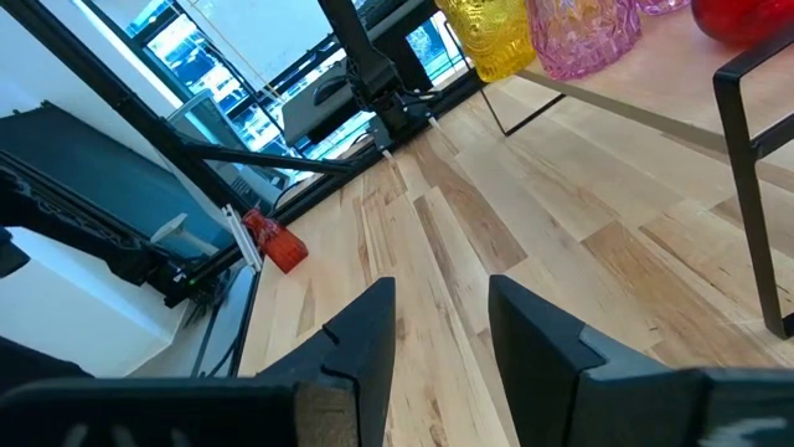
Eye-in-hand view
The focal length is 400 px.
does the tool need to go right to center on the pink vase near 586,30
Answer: Yes
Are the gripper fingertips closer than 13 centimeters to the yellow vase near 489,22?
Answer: No
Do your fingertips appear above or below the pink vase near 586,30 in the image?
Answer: Below
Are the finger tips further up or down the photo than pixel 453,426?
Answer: Up
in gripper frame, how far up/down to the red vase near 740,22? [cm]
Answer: 7.9 centimeters up
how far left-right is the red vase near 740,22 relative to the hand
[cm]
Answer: 15.2 centimeters right
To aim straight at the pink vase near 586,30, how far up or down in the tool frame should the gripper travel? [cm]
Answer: 8.3 centimeters up
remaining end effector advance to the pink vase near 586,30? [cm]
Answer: ~19.7 centimeters
